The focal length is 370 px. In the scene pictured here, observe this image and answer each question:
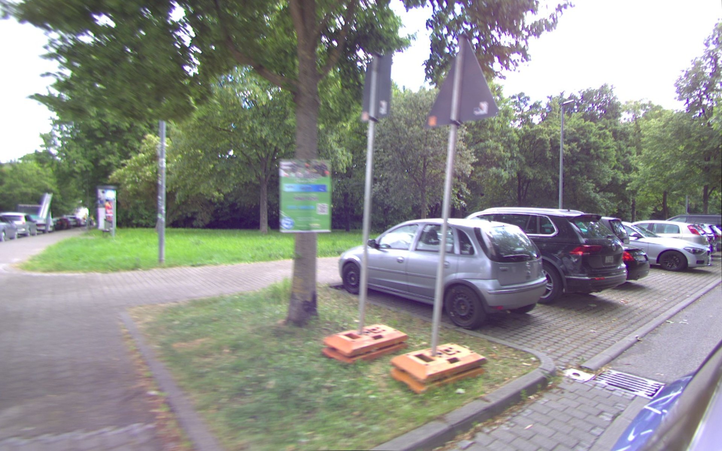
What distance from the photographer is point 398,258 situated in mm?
6034

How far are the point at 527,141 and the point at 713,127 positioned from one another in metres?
12.7

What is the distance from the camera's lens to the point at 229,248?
432 inches

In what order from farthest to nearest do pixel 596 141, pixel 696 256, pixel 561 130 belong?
pixel 596 141 → pixel 561 130 → pixel 696 256

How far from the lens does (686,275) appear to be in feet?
32.8

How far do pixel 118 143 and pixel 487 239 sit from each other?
4205 cm

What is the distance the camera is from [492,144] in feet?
93.9

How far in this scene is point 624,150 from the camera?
36193 millimetres

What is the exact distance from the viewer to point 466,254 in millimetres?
5049

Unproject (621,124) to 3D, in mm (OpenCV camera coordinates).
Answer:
(25283, -8876, 35619)

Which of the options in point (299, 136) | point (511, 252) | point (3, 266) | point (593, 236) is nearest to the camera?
point (299, 136)

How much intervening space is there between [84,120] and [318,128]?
10.5 ft

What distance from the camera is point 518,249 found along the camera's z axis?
5.49m

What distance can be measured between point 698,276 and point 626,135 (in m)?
33.7

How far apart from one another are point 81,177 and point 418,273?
164 ft

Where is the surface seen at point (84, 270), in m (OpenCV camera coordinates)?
(-5.60, 0.98, 7.68)

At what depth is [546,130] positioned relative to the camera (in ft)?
103

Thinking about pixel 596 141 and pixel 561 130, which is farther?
pixel 596 141

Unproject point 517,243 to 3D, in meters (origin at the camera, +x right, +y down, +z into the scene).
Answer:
(2.58, 0.34, 5.98)

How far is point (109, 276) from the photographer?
7.29 metres

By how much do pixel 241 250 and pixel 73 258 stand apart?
158 inches

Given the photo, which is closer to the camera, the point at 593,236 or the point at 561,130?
the point at 593,236

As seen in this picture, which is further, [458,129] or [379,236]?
[379,236]
